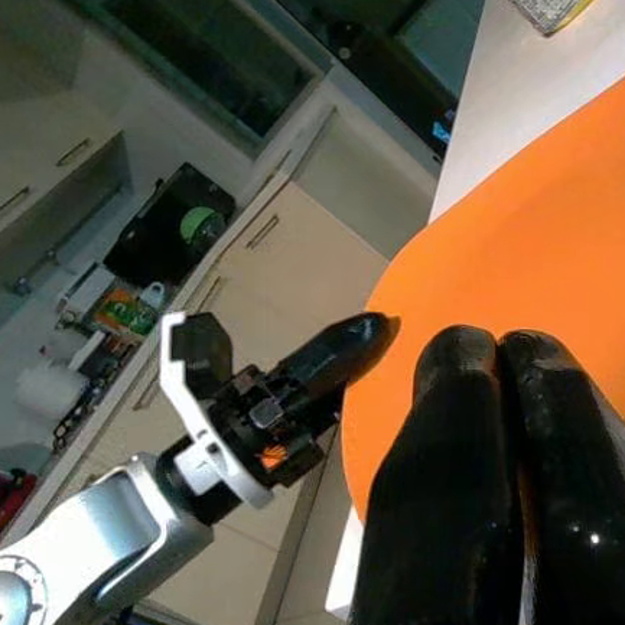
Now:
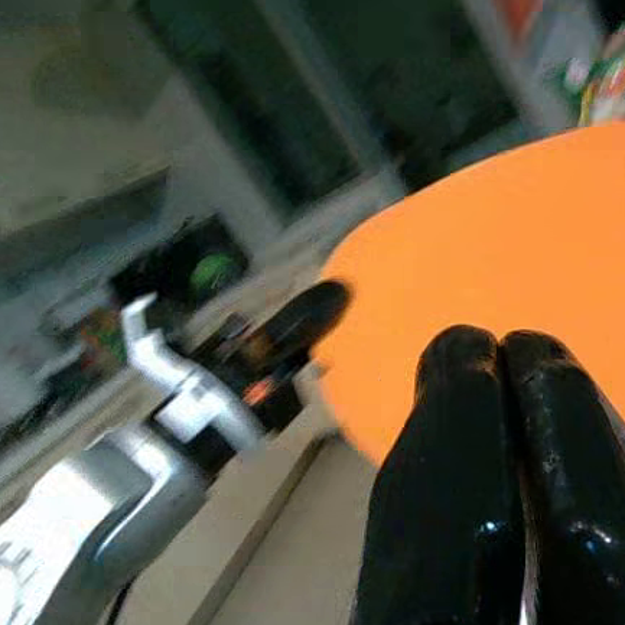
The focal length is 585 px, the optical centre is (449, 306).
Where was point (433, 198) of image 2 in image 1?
moved
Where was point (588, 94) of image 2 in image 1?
out of view
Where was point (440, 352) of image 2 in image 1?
on the gripper
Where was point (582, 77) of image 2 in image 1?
out of view
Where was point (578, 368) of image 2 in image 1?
on the gripper
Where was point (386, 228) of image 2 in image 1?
moved
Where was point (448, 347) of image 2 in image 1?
on the gripper
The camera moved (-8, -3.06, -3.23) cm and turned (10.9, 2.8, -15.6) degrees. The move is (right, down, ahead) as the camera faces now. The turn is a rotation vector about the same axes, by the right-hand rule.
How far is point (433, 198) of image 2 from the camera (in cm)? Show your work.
Same point in image 1: it moved, so can't triangulate
Depth: about 36.0 cm
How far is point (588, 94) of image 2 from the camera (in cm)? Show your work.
Same point in image 1: out of view, so can't triangulate
Depth: about 55.2 cm
